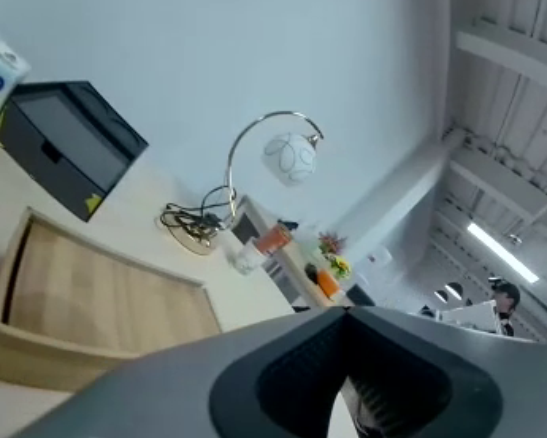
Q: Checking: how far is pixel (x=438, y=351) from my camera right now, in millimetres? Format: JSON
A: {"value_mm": 59}
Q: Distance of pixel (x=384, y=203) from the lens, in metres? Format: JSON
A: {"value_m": 2.551}
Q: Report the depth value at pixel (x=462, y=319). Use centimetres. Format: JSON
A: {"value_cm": 19.1}
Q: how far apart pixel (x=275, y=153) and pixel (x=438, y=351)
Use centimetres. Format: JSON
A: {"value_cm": 55.6}
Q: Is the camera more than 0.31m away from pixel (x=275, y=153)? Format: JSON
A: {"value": true}
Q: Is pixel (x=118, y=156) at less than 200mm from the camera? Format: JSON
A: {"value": false}
